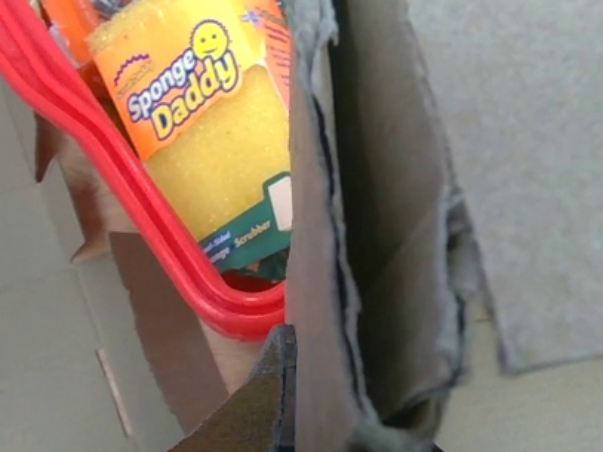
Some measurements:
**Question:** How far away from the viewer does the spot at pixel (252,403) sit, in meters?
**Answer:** The camera is separated from the spot at pixel (252,403) by 0.096 m.

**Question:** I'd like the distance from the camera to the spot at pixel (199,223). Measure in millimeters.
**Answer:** In camera coordinates, the spot at pixel (199,223) has a depth of 292 mm.

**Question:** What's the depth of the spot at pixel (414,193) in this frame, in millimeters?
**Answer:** In this image, the depth of the spot at pixel (414,193) is roughly 65 mm.

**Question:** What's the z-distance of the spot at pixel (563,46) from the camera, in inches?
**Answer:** From where the picture was taken, the spot at pixel (563,46) is about 2.6 in away.

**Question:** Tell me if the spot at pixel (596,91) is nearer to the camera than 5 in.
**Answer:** Yes

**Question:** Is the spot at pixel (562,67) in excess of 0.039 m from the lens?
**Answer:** Yes

